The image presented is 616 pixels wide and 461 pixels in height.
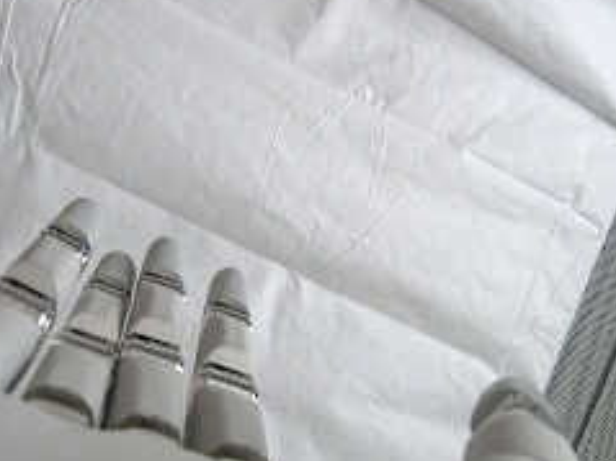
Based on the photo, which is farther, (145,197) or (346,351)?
(346,351)

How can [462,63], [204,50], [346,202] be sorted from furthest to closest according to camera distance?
1. [462,63]
2. [346,202]
3. [204,50]

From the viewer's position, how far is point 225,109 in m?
0.59

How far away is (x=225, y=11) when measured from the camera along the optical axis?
1.990ft

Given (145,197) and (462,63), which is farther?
(462,63)

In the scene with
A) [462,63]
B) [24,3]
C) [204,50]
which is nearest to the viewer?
[24,3]

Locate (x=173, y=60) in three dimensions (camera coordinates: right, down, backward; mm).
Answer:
(-137, -155, -574)

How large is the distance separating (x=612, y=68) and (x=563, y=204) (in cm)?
15.8

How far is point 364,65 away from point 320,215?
162 millimetres

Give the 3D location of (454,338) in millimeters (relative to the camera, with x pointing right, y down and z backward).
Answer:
(173, 124, -711)

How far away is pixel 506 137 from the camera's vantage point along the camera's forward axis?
0.73 metres

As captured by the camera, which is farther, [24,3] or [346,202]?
[346,202]

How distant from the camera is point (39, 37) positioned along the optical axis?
52.1cm

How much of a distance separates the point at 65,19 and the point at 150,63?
0.280 feet

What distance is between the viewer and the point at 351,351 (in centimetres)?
66.1

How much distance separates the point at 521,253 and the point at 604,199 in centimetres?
13.1

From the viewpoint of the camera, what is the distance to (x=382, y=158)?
0.66m

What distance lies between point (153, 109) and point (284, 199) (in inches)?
6.28

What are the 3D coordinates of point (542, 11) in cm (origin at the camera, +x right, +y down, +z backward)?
(25.8, -22.4, -71.6)

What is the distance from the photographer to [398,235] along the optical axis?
667 mm

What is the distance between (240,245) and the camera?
0.61 m

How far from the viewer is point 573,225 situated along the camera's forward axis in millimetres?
766

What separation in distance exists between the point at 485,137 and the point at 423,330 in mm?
221
